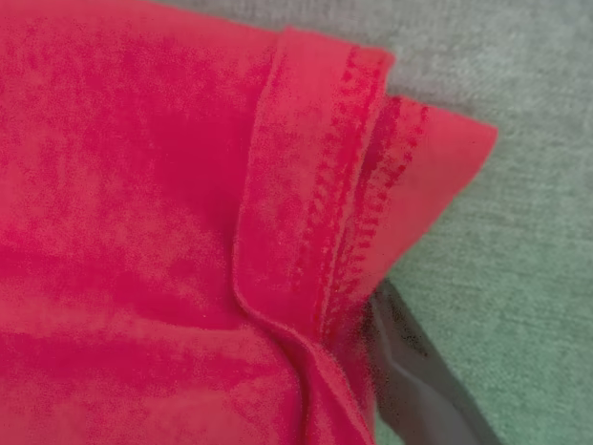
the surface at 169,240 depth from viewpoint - 9.1 cm
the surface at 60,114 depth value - 8.7 cm
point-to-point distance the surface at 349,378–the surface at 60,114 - 7.5 cm
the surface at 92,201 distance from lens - 9.1 cm
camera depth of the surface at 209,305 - 9.2 cm
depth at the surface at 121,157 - 8.8 cm
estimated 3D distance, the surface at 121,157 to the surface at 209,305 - 3.3 cm
